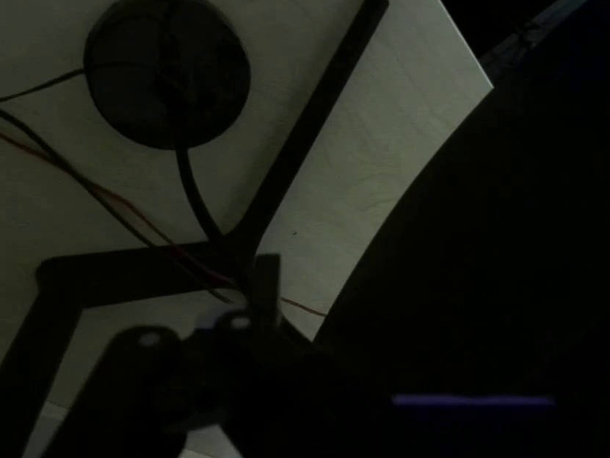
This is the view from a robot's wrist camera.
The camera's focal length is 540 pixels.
Input: Assess if the spot at (432,142) is at a larger distance from the camera than the spot at (114,98).
Output: Yes.
Input: Camera-wise, the spot at (12,48) or the spot at (128,149), which is closer?
Output: spot at (12,48)
Input: Quick one: depth of the spot at (187,316)? Give it in cm. Roughly is fine. Number only.
Output: 57
Input: What's the depth of the spot at (97,214) in this frame? Give it in cm. Roughly is fine. Number only.
Output: 47
Input: How far apart, point to point, are the spot at (97,214) and the spot at (432,142)? Give it in cm. Roughly is fine. Number only.
Output: 31
